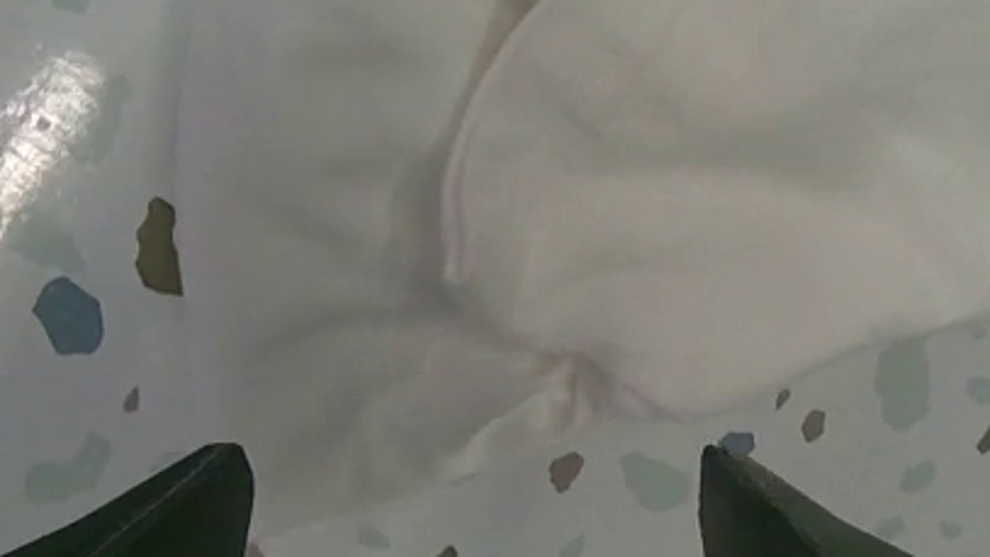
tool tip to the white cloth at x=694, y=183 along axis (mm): 66
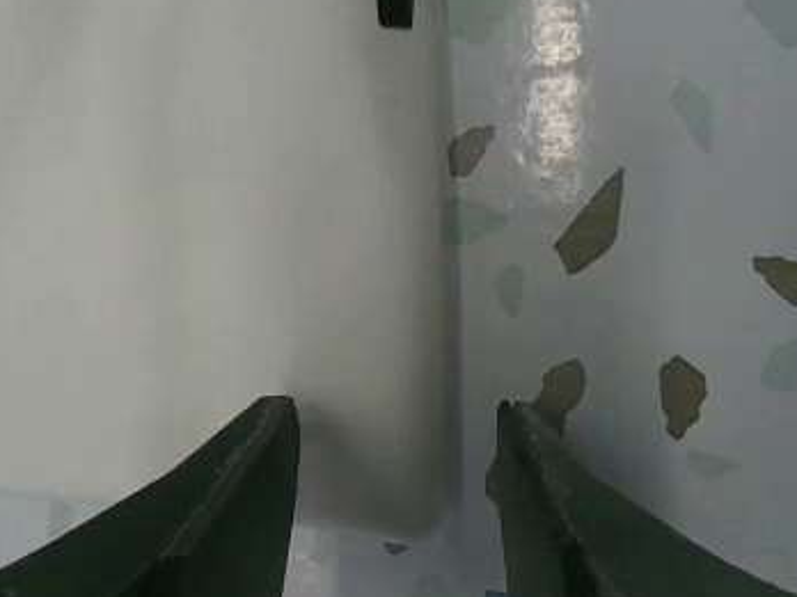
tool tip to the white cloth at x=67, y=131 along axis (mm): 56
